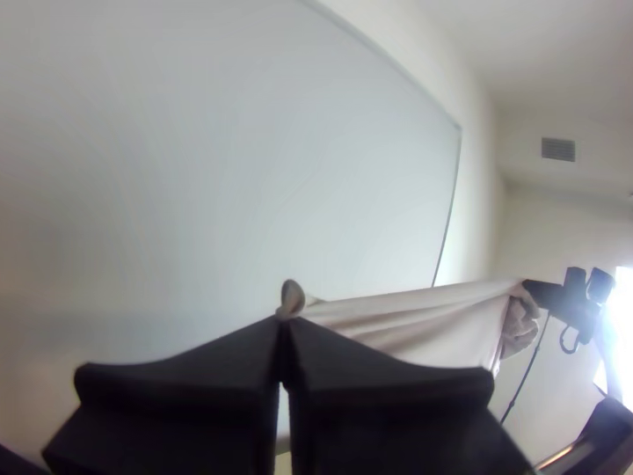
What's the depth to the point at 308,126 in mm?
Roughly 465 mm
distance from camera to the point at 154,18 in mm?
Roughly 275 mm
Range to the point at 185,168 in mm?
Roughly 337 mm
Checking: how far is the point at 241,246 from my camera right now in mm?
Roughly 397 mm
